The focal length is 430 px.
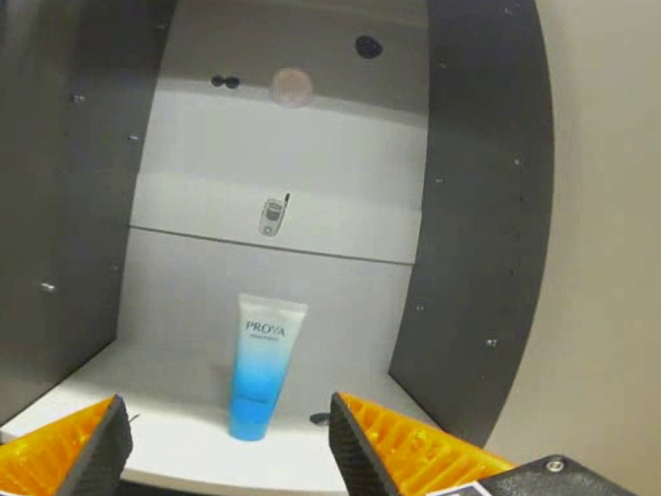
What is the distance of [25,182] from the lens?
0.21 metres

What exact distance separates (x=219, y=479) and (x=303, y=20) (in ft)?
1.87

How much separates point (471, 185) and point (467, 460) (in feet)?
1.03

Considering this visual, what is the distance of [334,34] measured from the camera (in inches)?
19.32

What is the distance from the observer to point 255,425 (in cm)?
28.8

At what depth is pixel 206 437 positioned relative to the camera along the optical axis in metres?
0.28

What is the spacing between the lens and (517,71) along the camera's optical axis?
11.53 inches

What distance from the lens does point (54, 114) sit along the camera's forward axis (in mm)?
228

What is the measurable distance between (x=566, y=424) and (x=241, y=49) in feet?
1.76

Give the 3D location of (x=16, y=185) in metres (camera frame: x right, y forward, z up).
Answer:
(-0.182, 0.200, 0.041)

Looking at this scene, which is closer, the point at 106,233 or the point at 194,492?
the point at 194,492

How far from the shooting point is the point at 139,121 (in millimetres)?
409

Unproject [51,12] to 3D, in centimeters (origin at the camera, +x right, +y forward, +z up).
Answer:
(-16.3, 18.4, 16.8)

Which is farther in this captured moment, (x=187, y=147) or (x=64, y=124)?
(x=187, y=147)

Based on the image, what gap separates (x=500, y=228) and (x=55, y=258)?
0.34 meters

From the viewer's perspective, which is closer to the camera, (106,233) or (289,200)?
(106,233)

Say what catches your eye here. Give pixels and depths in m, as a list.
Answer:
- cabinet [71, 165]: 0.271 m
- white-to-blue tube [263, 364]: 0.285 m

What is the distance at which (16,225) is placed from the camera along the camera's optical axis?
8.19 inches
